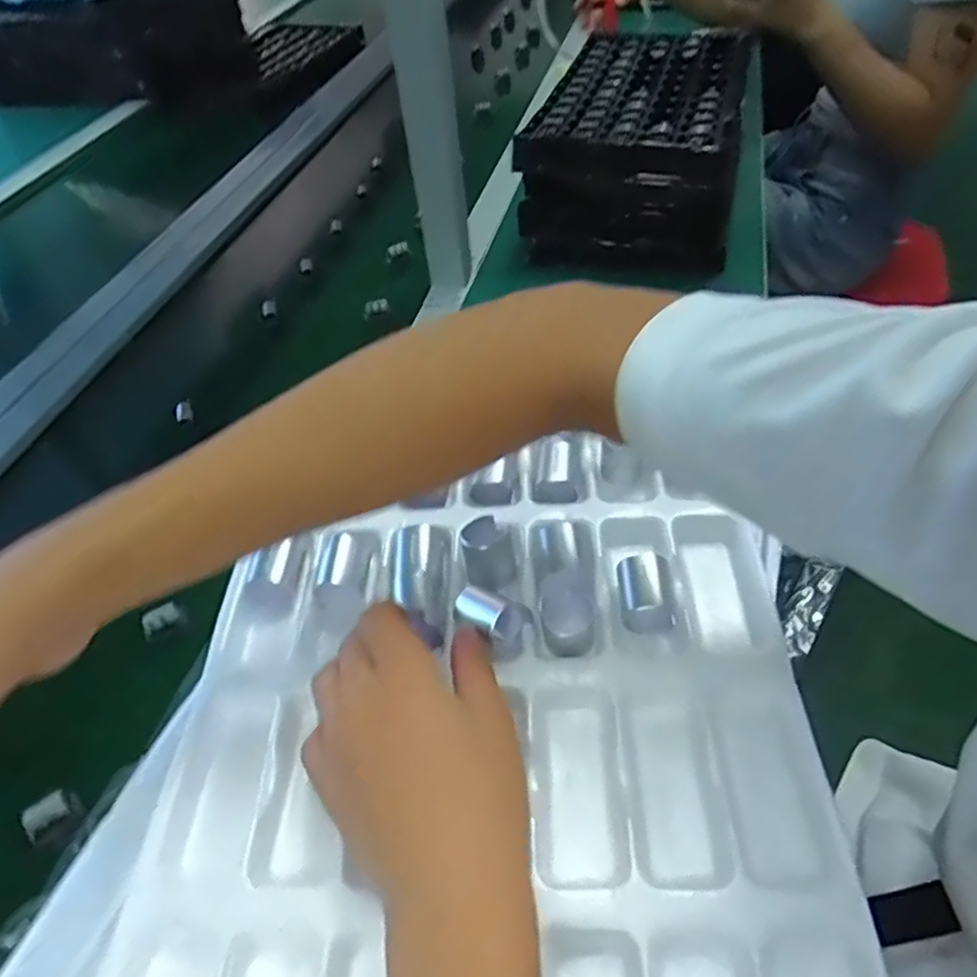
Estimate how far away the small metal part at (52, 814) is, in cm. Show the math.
Endpoints: (24, 833), (81, 803)
Physical size ≈ 3.6 cm
Apparent size = √((81 − 24)² + (833 − 803)²) = 64 px
Focal length ≈ 680 px
Distance = focal length × physical size / apparent size = 680 × 3.6 / 64 = 38.2 cm
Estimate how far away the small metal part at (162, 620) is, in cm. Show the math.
Endpoints: (141, 629), (182, 609)
Physical size ≈ 3.1 cm
Apparent size = √((182 − 141)² + (629 − 609)²) = 46 px
Distance = focal length × physical size / apparent size = 680 × 3.1 / 46 = 45.8 cm
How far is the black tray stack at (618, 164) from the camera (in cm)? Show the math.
Endpoints: (512, 149), (740, 149)
Physical size ≈ 26.5 cm
Apparent size = 740 − 512 = 228 px
Distance = focal length × physical size / apparent size = 680 × 26.5 / 228 = 79.0 cm
